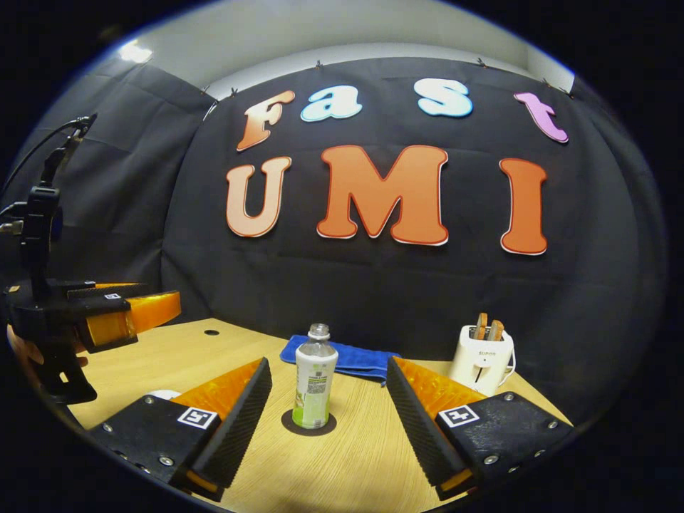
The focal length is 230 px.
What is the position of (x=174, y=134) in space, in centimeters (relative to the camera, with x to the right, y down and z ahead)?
(-87.3, -75.9, 80.4)

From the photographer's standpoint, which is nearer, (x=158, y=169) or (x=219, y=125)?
(x=158, y=169)

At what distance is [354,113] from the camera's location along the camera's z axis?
2.113 ft

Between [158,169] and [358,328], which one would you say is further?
[158,169]

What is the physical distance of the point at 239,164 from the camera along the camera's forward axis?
0.80m

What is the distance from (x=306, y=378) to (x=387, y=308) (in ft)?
1.21

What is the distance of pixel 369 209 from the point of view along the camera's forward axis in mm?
595

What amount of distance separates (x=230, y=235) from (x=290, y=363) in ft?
1.81

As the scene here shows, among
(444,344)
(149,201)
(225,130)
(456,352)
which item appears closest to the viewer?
(456,352)

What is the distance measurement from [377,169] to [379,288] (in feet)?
1.21

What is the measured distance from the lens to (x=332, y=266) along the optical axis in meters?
0.64

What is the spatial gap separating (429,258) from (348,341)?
1.137ft

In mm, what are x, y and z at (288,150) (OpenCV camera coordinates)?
(-182, -424, 712)

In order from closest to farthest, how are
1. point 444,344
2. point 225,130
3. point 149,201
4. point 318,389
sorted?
point 318,389 → point 444,344 → point 149,201 → point 225,130

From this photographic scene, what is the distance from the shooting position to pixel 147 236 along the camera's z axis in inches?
29.01

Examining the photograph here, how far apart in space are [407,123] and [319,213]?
1.412ft

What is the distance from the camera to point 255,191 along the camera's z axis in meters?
0.75

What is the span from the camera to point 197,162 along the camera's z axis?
2.919ft

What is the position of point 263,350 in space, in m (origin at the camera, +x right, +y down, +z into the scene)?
(-0.225, 0.311, 0.592)

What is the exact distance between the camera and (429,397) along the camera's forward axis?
8.4 centimetres

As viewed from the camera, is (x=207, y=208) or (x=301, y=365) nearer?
(x=301, y=365)

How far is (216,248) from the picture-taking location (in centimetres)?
79.7

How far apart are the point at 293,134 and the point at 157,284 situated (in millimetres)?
930
